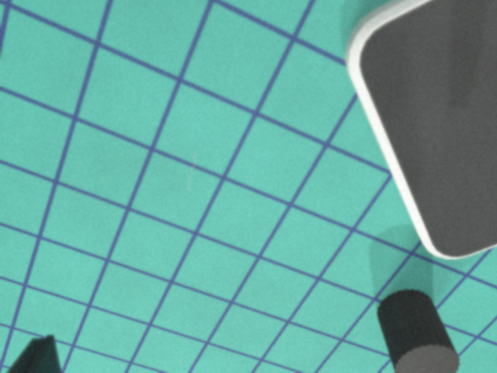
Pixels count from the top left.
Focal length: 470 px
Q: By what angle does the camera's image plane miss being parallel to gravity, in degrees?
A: 60
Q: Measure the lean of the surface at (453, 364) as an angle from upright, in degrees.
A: 90
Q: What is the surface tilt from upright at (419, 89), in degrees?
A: 90
